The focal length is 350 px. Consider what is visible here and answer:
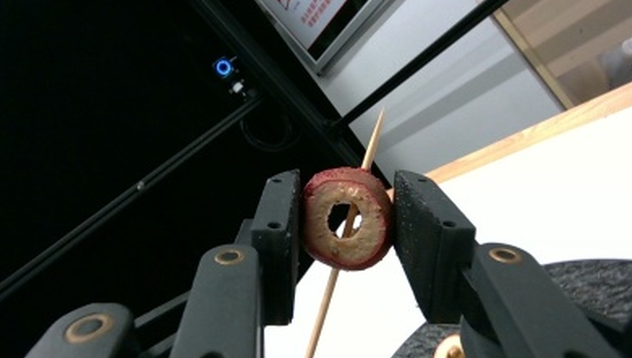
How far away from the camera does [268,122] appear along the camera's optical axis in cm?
168.8

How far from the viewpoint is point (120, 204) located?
1.20 m

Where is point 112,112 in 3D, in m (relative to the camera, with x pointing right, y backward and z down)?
(-0.763, -1.325, -0.249)

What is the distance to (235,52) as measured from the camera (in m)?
1.58

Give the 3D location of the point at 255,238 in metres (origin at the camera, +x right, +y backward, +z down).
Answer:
(-0.013, -0.075, 0.013)

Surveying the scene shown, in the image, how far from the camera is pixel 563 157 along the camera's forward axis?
0.30 m

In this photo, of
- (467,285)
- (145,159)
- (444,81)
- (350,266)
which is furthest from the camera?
(444,81)

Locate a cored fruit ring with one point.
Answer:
[349, 217]

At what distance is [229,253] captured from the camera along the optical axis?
0.07 meters

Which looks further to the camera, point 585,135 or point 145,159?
point 145,159

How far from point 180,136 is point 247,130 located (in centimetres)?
28.9

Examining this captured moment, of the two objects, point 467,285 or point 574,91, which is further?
point 574,91

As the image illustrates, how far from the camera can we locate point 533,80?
1.36 m

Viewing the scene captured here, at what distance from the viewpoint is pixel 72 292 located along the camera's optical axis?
1.08m

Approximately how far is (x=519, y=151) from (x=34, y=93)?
4.809ft

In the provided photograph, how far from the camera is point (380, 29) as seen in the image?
157.1cm

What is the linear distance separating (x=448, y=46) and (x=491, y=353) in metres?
1.22

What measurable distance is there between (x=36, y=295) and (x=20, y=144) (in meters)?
0.49
